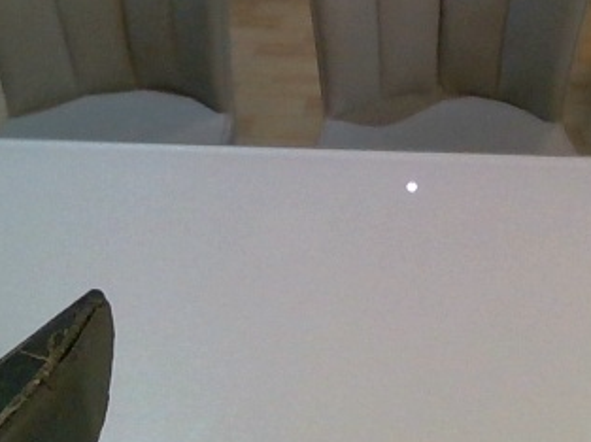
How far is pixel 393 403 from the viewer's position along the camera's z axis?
0.534 meters

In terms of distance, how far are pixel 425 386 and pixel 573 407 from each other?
0.338 ft

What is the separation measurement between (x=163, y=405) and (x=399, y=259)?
0.762 feet

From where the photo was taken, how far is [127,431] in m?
0.531

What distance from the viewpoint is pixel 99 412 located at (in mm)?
101

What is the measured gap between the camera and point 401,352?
0.574 metres

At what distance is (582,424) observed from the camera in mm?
508

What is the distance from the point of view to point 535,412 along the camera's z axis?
519 mm

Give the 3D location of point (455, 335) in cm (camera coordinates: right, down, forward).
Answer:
(12.5, 8.8, 58.4)

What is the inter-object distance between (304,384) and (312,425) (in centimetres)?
3.9

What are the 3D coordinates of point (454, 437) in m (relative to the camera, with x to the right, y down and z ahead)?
(0.106, 0.143, 0.505)

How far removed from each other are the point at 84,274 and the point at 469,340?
0.330 meters

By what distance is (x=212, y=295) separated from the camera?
638 mm

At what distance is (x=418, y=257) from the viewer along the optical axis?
656 millimetres

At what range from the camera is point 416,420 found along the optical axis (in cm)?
52.0

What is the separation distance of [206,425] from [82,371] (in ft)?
1.491

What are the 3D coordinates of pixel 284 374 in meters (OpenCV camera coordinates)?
(-0.007, 0.111, 0.562)
